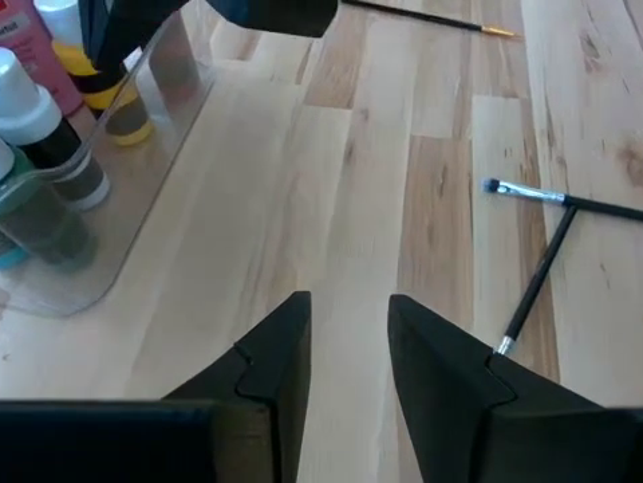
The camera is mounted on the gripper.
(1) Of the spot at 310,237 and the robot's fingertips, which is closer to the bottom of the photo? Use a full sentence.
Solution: The robot's fingertips are closer to the bottom edge than the spot at 310,237.
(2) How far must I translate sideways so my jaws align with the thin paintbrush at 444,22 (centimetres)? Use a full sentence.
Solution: Taken left-right from the claw, the thin paintbrush at 444,22 is located 10.1 cm to the right.
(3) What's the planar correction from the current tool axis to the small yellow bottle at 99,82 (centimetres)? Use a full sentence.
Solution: The sideways and vertical offset from the gripper's axis to the small yellow bottle at 99,82 is 14.4 cm to the left and 5.9 cm up.
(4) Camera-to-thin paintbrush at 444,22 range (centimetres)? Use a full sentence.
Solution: Measured from the camera, the thin paintbrush at 444,22 is 37.5 cm away.
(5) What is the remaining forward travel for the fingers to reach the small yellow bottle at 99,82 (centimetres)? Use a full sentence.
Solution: In the gripper's forward direction, the gap from the tips to the small yellow bottle at 99,82 measures 18.8 cm.
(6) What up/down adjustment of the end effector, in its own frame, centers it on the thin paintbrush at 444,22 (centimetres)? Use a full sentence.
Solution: The gripper's vertical error to the thin paintbrush at 444,22, expressed in its own frame, is 11.0 cm up.
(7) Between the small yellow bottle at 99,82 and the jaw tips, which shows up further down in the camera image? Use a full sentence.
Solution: The jaw tips are further down in the camera image.
